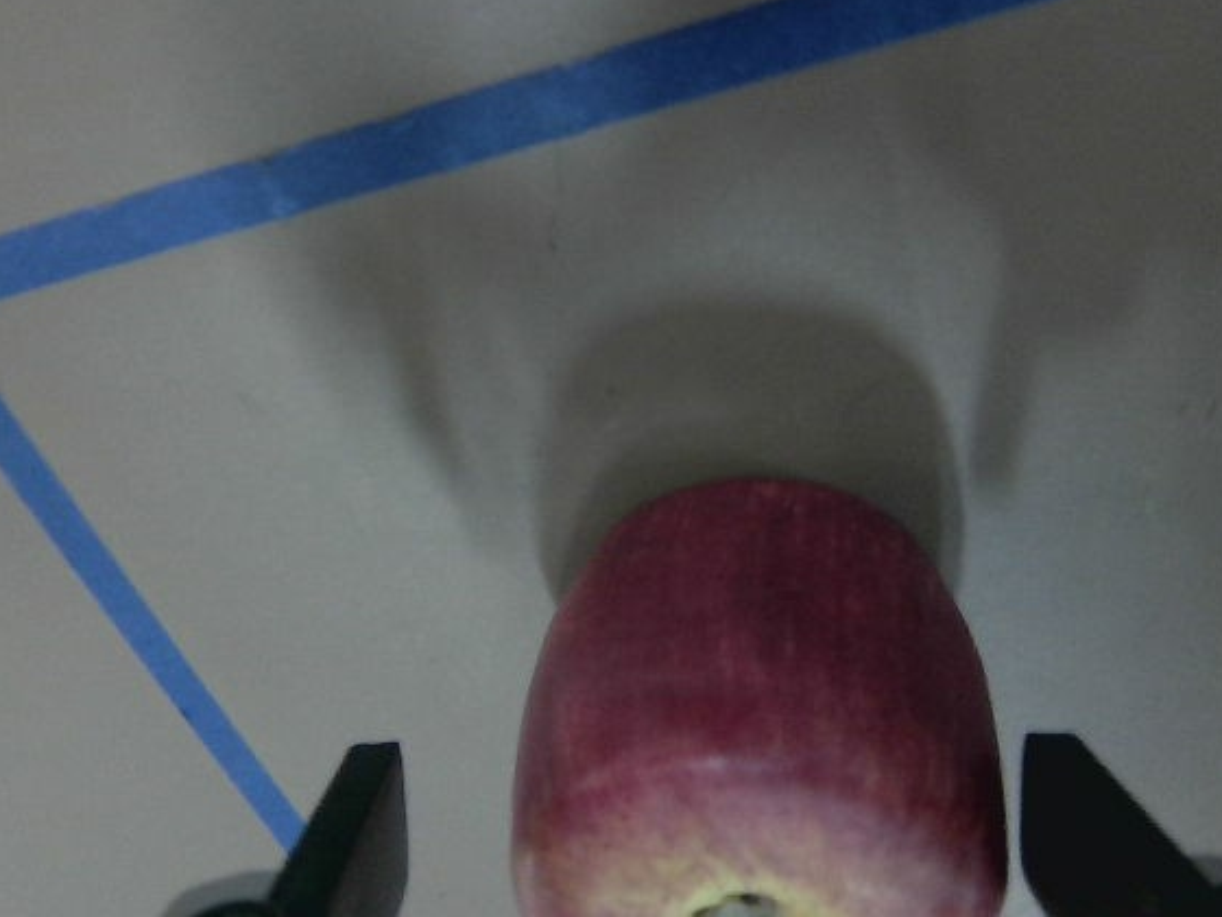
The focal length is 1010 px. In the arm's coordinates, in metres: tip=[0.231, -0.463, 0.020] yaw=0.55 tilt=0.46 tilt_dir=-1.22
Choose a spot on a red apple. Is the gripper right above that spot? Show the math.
Red apple: at (760, 732)
Spot straight below the gripper: (709, 647)
Error right in the picture: about 0.006 m
Error up in the picture: about 0.031 m, ignoring height (the point only appears below the landing spot because of the viewpoint)
Picture right, in the arm's axes = (cos(yaw), sin(yaw)) = (cos(0.55), sin(0.55)) = (0.853, 0.523)
Picture up, in the arm's axes = (-sin(yaw), cos(yaw)) = (-0.523, 0.853)
Move = error right * picture right + error up * picture up = 0.006 * (0.853, 0.523) + 0.031 * (-0.523, 0.853) = (-0.011, 0.030) m
New position = tip + move = (0.231, -0.463) + (-0.011, 0.030) = (0.220, -0.433) m
Distance to move = sqrt((-0.011)^2 + 0.030^2) = 0.032 m
Lined up (within 0.02 m)? 0.032 >= 0.02, so no
